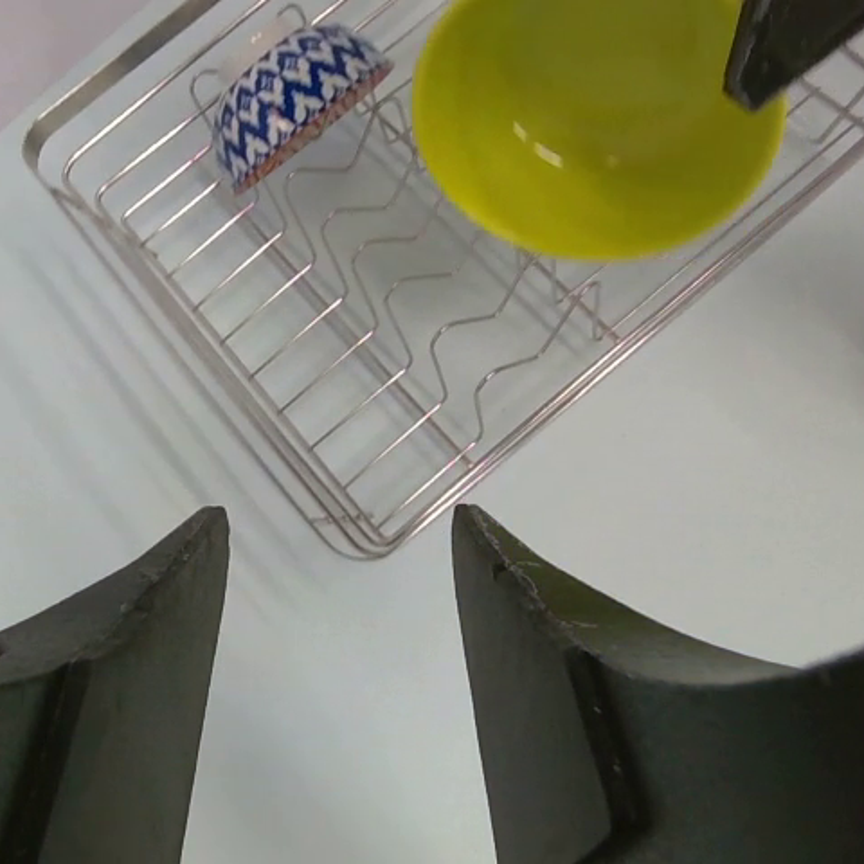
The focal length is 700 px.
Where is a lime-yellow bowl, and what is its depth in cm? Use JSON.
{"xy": [578, 125], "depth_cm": 25.5}
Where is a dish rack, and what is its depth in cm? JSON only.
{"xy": [386, 350], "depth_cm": 43.0}
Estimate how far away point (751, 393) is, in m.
0.390
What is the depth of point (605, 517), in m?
0.387
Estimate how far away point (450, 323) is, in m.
0.426
